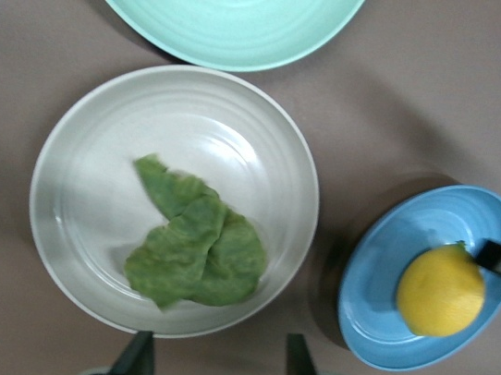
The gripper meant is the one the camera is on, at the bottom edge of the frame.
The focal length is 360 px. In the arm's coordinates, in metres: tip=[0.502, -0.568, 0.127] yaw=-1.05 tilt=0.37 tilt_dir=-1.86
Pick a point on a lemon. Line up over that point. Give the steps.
Lemon: pixel (440, 289)
Where the gripper would land: (188, 259)
Offset right in the picture: about 0.202 m
Offset up in the picture: about -0.041 m
Picture right, in the arm's axes = (cos(yaw), sin(yaw)) = (cos(-1.05), sin(-1.05)) = (0.498, -0.867)
Picture up, in the arm's axes = (-sin(yaw), cos(yaw)) = (0.867, 0.498)
Move = offset right * picture right + offset up * picture up = 0.202 * (0.498, -0.867) + (-0.041) * (0.867, 0.498) = (0.065, -0.196) m
Target = tip + move = (0.502, -0.568) + (0.065, -0.196) = (0.567, -0.764) m
Length of the move = sqrt(0.065^2 + (-0.196)^2) = 0.206 m
Lined up before the move (within 0.02 m)? 0.206 >= 0.02, so no
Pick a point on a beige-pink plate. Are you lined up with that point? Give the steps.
Beige-pink plate: pixel (83, 176)
Where the gripper would land: (188, 259)
Offset right in the picture: about -0.064 m
Offset up in the picture: about 0.065 m
Picture right, in the arm's axes = (cos(yaw), sin(yaw)) = (cos(-1.05), sin(-1.05)) = (0.498, -0.867)
Picture up, in the arm's axes = (-sin(yaw), cos(yaw)) = (0.867, 0.498)
Move = offset right * picture right + offset up * picture up = -0.064 * (0.498, -0.867) + 0.065 * (0.867, 0.498) = (0.024, 0.088) m
Target = tip + move = (0.502, -0.568) + (0.024, 0.088) = (0.526, -0.480) m
Length of the move = sqrt(0.024^2 + 0.088^2) = 0.091 m
Lined up (within 0.02 m)? 0.091 >= 0.02, so no
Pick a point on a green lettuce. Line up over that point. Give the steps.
Green lettuce: pixel (194, 250)
Where the gripper would land: (188, 259)
Offset right in the picture: about 0.005 m
Offset up in the picture: about 0.006 m
Picture right, in the arm's axes = (cos(yaw), sin(yaw)) = (cos(-1.05), sin(-1.05)) = (0.498, -0.867)
Picture up, in the arm's axes = (-sin(yaw), cos(yaw)) = (0.867, 0.498)
Move = offset right * picture right + offset up * picture up = 0.005 * (0.498, -0.867) + 0.006 * (0.867, 0.498) = (0.008, -0.001) m
Target = tip + move = (0.502, -0.568) + (0.008, -0.001) = (0.510, -0.569) m
Length of the move = sqrt(0.008^2 + (-0.001)^2) = 0.008 m
Lined up before the move (within 0.02 m)? 0.008 < 0.02, so yes
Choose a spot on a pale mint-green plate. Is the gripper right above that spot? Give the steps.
Pale mint-green plate: pixel (235, 28)
Where the gripper would land: (188, 259)
Offset right in the picture: about 0.040 m
Offset up in the picture: about 0.154 m
Picture right, in the arm's axes = (cos(yaw), sin(yaw)) = (cos(-1.05), sin(-1.05)) = (0.498, -0.867)
Picture up, in the arm's axes = (-sin(yaw), cos(yaw)) = (0.867, 0.498)
Move = offset right * picture right + offset up * picture up = 0.040 * (0.498, -0.867) + 0.154 * (0.867, 0.498) = (0.153, 0.042) m
Target = tip + move = (0.502, -0.568) + (0.153, 0.042) = (0.655, -0.526) m
Length of the move = sqrt(0.153^2 + 0.042^2) = 0.159 m
Lined up (within 0.02 m)? 0.159 >= 0.02, so no
